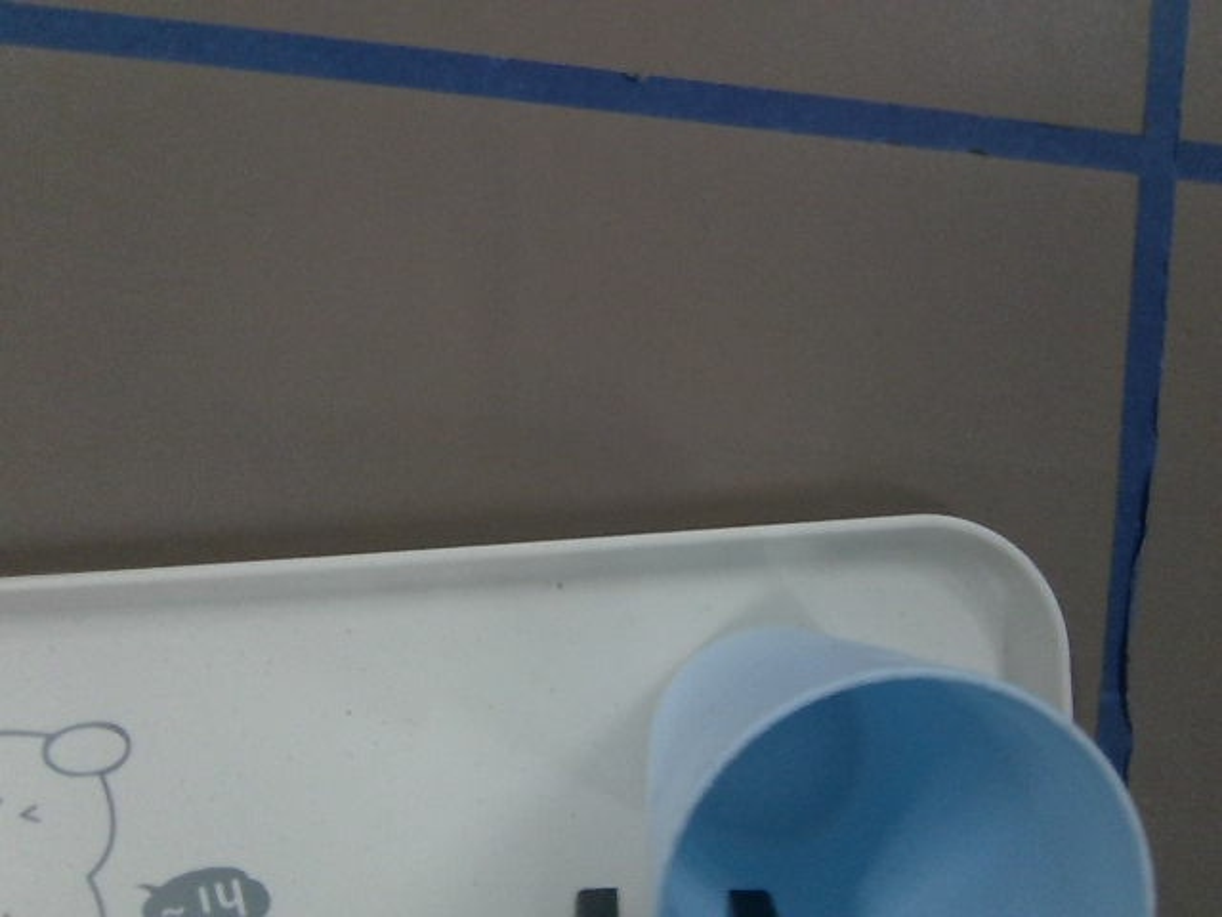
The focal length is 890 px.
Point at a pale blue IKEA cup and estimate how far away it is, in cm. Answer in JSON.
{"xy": [842, 778], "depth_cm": 21.4}
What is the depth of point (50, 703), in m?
0.200
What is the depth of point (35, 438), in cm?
20.0
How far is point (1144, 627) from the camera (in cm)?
22.3
